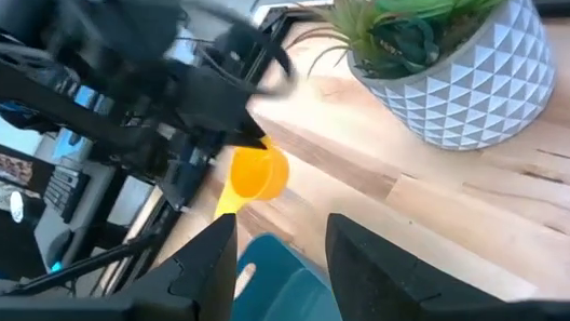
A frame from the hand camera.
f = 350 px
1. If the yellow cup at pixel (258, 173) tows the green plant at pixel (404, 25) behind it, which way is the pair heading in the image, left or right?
Left
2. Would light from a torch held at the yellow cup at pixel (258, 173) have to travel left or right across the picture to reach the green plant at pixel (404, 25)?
Right
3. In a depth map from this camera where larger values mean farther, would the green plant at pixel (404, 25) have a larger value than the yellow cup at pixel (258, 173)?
No
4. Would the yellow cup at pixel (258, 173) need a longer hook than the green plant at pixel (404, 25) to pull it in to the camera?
Yes
